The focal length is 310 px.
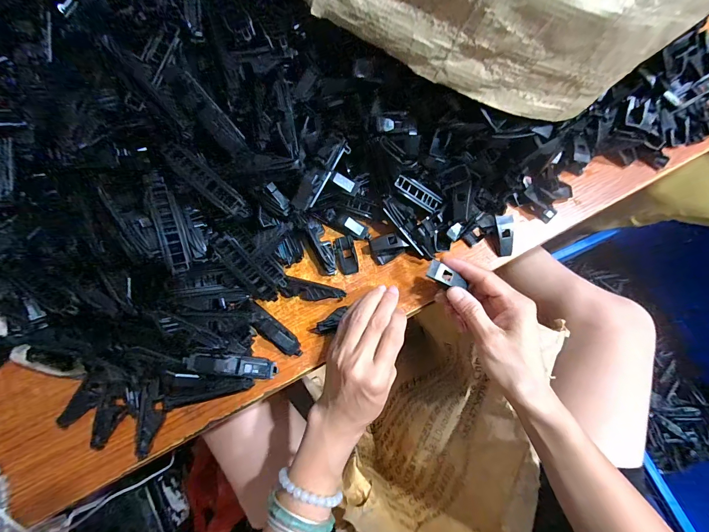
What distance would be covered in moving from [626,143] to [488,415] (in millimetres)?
337

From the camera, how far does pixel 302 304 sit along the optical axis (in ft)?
1.06

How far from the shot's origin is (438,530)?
15.11 inches

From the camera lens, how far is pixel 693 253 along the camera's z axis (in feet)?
2.15

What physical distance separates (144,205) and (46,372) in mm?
208

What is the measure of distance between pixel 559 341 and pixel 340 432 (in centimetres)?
25.3

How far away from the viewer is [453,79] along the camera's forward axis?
25.3cm

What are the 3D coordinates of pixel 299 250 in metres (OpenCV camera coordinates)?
(-0.057, -0.016, 0.325)

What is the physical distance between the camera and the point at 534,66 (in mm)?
238

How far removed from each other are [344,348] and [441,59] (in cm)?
24.5

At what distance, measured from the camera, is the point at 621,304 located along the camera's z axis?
383 millimetres

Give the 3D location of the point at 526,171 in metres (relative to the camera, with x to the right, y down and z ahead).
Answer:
(0.174, -0.096, 0.317)

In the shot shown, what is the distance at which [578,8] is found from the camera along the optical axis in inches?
7.83

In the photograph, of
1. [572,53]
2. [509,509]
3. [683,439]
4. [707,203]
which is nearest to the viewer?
[572,53]

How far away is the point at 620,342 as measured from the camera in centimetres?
36.9

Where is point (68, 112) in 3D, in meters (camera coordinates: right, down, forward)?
(-0.214, -0.115, 0.236)

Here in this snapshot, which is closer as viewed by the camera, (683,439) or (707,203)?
(707,203)

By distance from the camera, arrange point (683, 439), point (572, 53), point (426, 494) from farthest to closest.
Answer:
point (683, 439)
point (426, 494)
point (572, 53)

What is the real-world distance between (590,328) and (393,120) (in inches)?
13.20

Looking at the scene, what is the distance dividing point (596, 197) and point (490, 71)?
0.20 meters

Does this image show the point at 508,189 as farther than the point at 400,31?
Yes

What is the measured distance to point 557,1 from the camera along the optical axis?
0.20 metres
